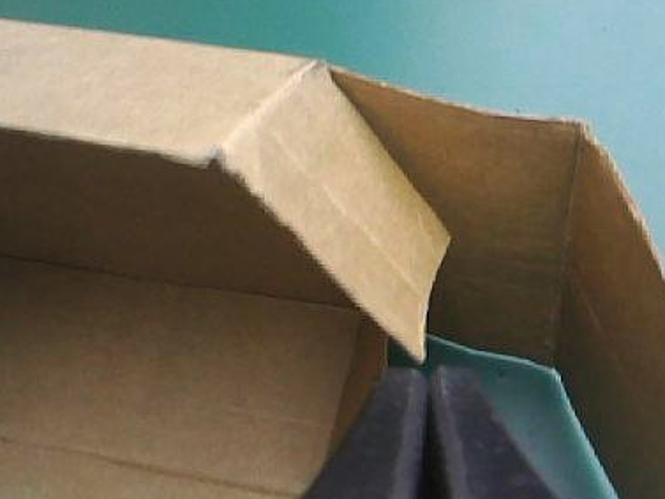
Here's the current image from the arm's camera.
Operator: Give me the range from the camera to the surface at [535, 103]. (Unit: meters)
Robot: 0.533
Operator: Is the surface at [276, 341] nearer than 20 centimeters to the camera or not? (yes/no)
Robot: No
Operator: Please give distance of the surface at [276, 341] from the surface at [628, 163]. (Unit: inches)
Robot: 9.0
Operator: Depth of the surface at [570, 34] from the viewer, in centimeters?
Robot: 55.6
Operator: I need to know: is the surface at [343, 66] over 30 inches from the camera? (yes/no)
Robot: No
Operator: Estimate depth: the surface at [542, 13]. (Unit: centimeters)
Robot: 56.9
